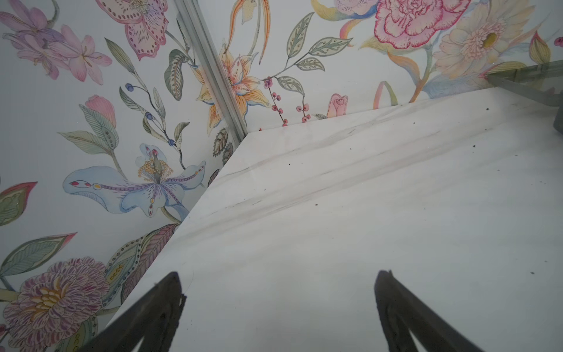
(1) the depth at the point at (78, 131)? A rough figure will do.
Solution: It's roughly 25 centimetres from the lens.
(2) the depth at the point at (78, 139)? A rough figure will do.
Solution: It's roughly 25 centimetres from the lens.
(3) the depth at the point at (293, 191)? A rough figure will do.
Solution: It's roughly 29 centimetres from the lens.
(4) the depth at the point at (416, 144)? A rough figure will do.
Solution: It's roughly 29 centimetres from the lens.
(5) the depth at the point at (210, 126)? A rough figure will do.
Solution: It's roughly 48 centimetres from the lens.
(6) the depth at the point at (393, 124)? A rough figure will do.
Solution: It's roughly 35 centimetres from the lens.
